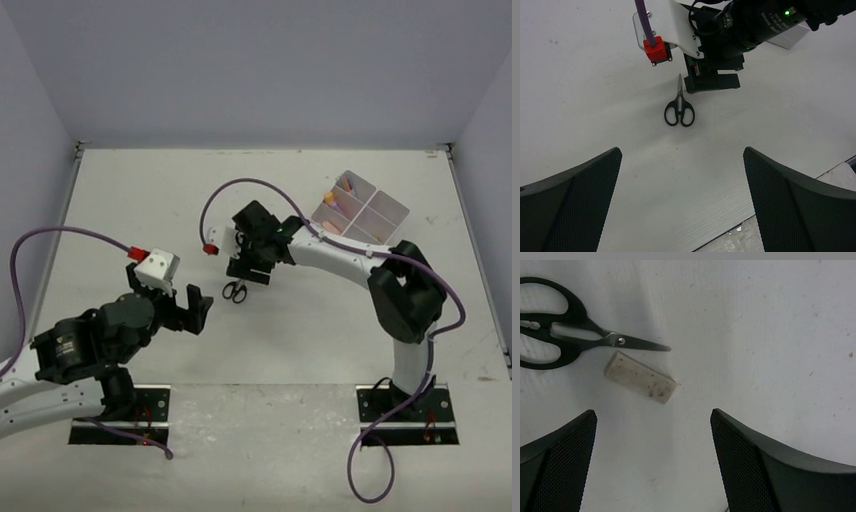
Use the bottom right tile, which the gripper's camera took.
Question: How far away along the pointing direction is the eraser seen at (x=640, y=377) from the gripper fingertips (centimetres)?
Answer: 3.7 cm

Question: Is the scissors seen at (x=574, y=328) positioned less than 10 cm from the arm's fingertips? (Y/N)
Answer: Y

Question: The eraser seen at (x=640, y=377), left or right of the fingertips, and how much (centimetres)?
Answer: left by 1.0 cm

